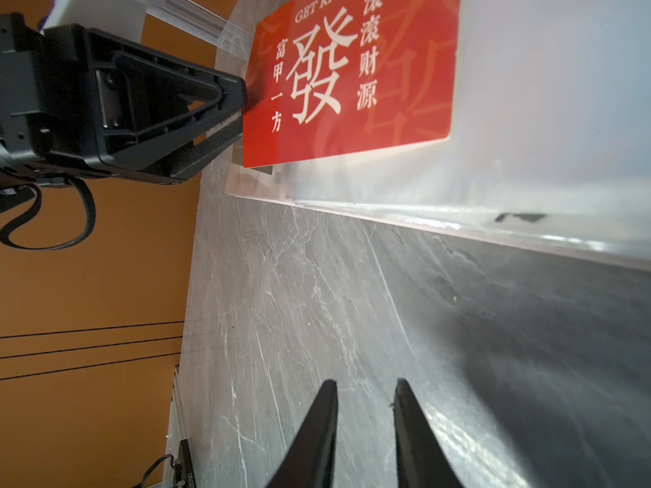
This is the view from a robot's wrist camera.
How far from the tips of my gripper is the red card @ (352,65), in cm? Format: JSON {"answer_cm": 13}
